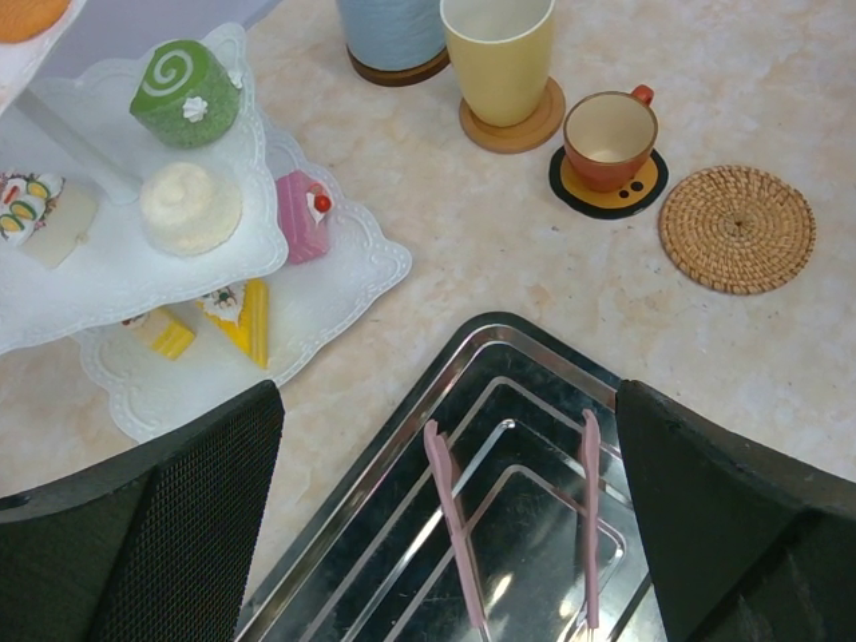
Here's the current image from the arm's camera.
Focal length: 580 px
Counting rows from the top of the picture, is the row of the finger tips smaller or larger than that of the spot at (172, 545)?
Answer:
The row number is smaller for the finger tips.
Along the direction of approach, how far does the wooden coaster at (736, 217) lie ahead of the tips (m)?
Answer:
0.254 meters ahead.
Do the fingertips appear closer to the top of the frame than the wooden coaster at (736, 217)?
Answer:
No.
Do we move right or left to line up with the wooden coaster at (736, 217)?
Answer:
Right, I think.
